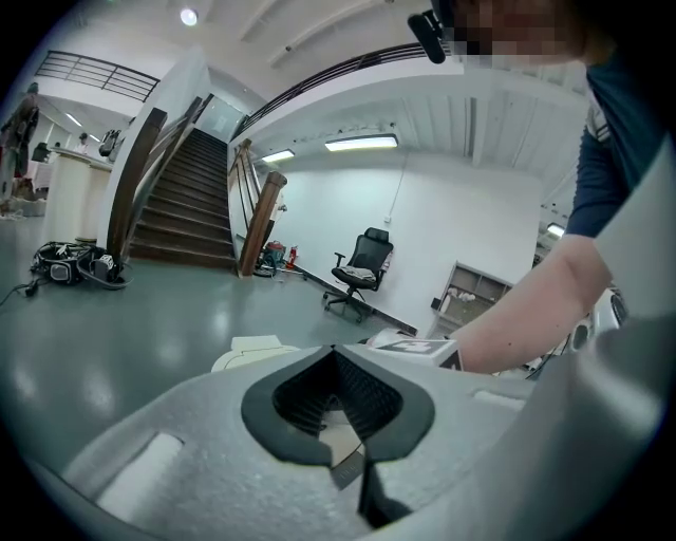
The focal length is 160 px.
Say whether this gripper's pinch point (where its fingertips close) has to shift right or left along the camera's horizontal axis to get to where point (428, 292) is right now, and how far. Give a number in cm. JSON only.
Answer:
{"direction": "right", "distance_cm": 113.0}

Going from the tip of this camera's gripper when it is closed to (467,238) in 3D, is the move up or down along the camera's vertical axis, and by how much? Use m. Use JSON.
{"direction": "up", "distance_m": 0.405}

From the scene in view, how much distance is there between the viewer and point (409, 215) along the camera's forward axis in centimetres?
201.9

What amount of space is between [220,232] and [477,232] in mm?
3255

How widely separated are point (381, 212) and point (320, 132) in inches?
73.12

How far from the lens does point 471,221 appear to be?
61.81 inches

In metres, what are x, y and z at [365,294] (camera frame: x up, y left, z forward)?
(-0.390, -0.430, 2.263)

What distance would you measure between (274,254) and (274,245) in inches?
5.73

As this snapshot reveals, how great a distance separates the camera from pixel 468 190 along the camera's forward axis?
1.592 m

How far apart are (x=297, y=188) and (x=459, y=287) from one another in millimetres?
3520

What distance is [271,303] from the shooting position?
1410mm

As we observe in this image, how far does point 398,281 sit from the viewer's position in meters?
2.021

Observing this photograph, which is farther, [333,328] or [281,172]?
[281,172]

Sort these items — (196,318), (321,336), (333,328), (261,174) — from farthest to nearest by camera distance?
(261,174) > (333,328) > (321,336) > (196,318)

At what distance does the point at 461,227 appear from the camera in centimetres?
164.2

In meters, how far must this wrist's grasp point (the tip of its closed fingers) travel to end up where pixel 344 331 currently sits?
1.418

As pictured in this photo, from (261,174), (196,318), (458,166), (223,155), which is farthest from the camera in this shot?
(261,174)

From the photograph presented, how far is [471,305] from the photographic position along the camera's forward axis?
1440 millimetres

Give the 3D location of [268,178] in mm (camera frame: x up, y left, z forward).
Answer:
(1043, 785, 1638)

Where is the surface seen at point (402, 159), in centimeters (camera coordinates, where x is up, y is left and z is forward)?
(169.4, -104.1, 210.4)

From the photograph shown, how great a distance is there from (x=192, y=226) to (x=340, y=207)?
221.1 cm

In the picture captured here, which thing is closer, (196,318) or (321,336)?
(196,318)

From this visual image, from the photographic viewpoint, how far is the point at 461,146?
1497 mm

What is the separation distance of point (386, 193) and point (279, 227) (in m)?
2.431

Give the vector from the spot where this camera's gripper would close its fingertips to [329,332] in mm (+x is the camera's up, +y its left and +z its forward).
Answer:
(-501, 69, 1189)

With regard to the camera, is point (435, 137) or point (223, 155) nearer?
point (435, 137)

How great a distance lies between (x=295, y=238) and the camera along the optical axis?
318.8cm
